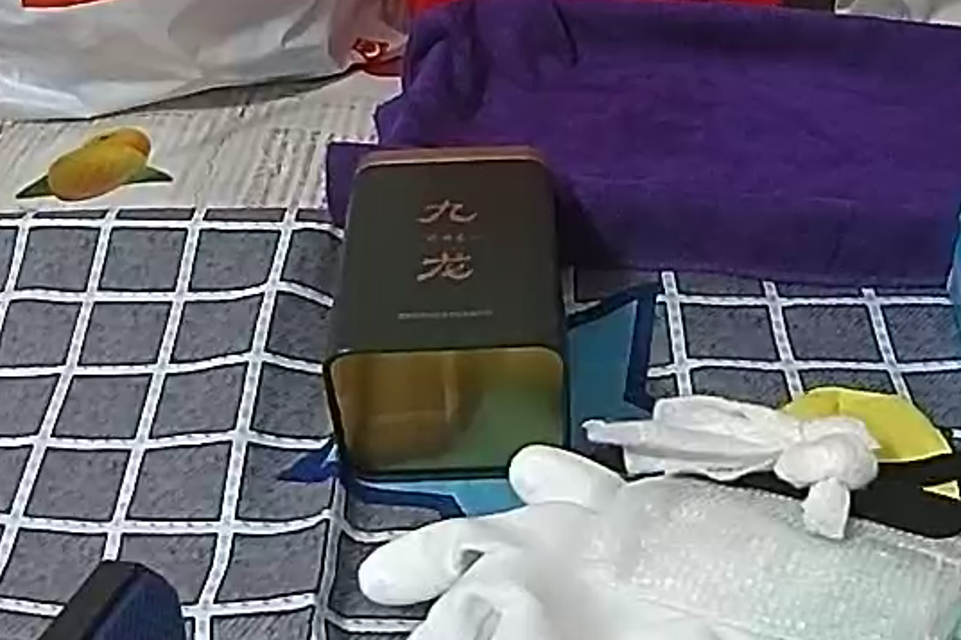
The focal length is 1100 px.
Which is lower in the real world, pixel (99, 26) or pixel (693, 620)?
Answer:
pixel (693, 620)
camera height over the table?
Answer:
~28.6 cm
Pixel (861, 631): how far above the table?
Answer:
~4.2 cm
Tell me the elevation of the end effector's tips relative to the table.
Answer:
~18.1 cm
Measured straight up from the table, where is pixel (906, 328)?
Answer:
~0.0 cm
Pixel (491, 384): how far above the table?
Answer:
~3.9 cm
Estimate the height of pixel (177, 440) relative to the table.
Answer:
~0.0 cm
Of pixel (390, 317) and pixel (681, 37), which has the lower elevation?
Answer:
pixel (681, 37)
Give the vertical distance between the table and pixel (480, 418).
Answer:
~2.3 cm
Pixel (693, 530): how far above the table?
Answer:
~4.0 cm
